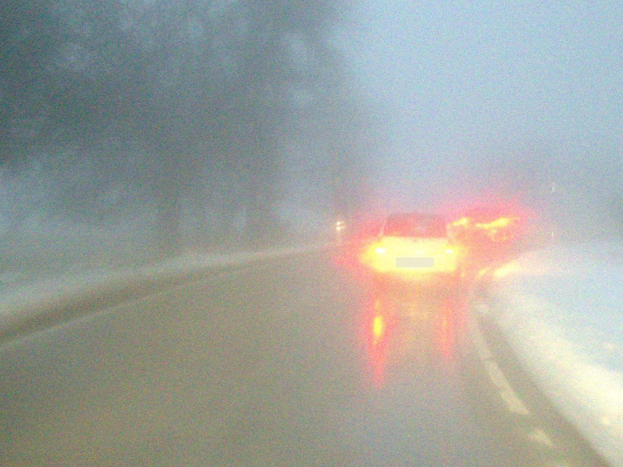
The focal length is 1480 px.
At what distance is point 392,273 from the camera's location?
26.1m

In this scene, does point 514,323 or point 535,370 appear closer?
point 535,370

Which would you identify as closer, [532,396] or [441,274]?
[532,396]

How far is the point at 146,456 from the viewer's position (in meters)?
8.79

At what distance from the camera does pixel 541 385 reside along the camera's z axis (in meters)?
12.7

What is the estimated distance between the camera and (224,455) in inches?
341

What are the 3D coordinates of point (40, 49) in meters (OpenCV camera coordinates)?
(-4.00, -2.71, 21.96)

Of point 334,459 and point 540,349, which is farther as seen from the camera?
point 540,349

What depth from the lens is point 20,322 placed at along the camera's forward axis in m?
18.0

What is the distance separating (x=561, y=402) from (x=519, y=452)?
109 inches

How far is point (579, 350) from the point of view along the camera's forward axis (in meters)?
14.8

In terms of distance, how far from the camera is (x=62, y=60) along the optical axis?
21.9 metres

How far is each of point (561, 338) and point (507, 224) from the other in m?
32.9

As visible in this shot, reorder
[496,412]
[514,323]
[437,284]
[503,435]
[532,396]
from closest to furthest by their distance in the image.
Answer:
[503,435]
[496,412]
[532,396]
[514,323]
[437,284]

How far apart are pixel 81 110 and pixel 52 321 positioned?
520 cm

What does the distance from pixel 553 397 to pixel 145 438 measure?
382cm

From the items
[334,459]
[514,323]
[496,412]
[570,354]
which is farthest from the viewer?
[514,323]

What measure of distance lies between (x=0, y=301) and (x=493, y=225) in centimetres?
3035

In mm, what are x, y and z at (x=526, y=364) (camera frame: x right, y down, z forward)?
(2065, 1251, 14209)

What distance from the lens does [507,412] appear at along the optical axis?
10.7 meters

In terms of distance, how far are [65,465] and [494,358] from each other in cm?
708

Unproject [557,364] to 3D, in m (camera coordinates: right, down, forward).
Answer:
(2.39, 1.27, 14.39)

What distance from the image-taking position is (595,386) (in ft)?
40.8
